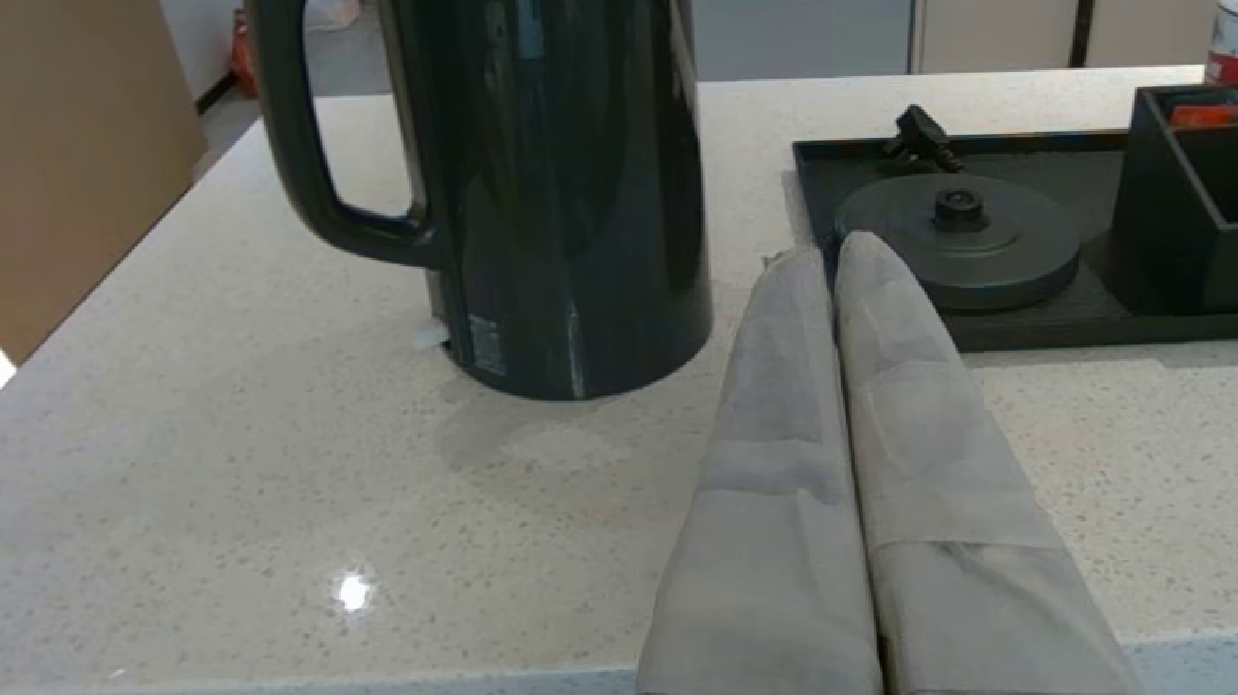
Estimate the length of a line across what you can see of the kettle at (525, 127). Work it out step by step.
Physical size: about 17.8 cm
Endpoints: (268, 139), (697, 120)
Apparent size = sqrt((697 - 268)^2 + (139 - 120)^2) = 429 px
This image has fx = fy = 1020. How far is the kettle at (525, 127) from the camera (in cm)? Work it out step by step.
Distance = focal length * physical size / apparent size = 1020 * 17.8 / 429 = 42.3 cm
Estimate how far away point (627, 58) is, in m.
0.417
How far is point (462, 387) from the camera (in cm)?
49.5
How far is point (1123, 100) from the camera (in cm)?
79.0
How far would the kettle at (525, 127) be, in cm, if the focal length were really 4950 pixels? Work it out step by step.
Distance = focal length * physical size / apparent size = 4950 * 17.8 / 429 = 205.4 cm
